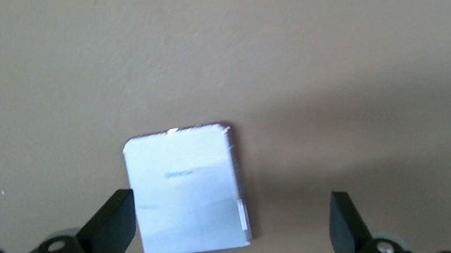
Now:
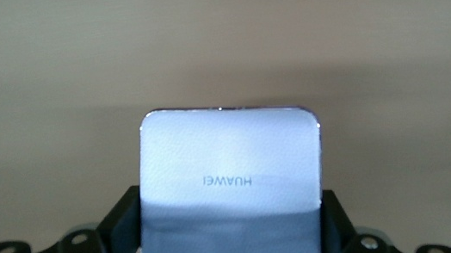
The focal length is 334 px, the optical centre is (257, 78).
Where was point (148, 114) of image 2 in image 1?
moved
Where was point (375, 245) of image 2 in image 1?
on the gripper
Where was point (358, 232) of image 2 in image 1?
on the gripper
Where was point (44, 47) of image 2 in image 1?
out of view
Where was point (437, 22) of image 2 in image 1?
out of view
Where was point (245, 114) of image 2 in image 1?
moved
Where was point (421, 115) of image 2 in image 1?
out of view
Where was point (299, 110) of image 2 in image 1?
moved
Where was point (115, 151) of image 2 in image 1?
out of view
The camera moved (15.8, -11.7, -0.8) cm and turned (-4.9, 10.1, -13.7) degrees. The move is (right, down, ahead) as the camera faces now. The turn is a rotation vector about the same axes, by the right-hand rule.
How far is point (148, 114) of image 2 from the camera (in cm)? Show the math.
Same point in image 1: it moved, so can't triangulate
Depth by eye ≈ 14.2 cm
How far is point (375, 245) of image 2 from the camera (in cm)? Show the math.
Same point in image 1: it moves with the camera, so can't triangulate
Depth by eye ≈ 10.5 cm
